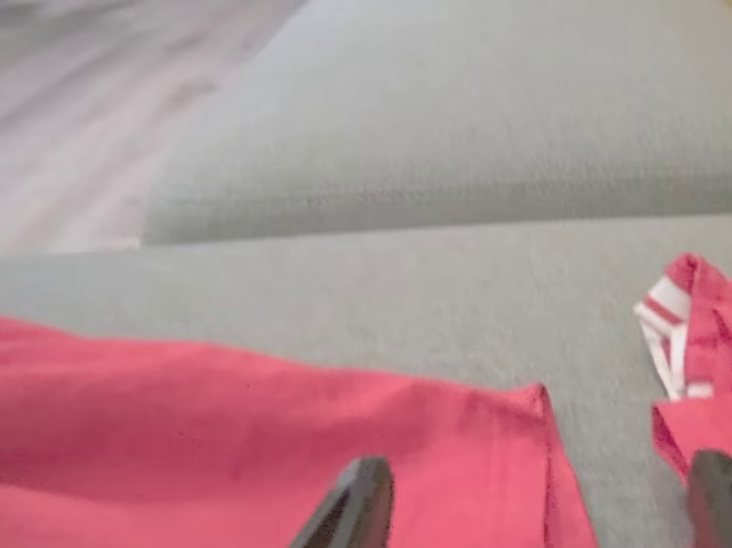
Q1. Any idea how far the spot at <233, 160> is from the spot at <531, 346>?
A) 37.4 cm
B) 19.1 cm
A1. A) 37.4 cm

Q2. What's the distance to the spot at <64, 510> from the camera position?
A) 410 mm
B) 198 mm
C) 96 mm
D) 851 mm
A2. B) 198 mm

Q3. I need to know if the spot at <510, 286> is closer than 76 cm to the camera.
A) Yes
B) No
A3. A) Yes

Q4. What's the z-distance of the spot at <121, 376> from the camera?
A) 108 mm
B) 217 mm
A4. B) 217 mm

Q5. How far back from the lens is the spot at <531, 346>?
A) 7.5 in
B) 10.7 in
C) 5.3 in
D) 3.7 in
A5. B) 10.7 in

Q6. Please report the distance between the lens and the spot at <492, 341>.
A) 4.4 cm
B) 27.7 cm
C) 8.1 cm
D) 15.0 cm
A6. B) 27.7 cm

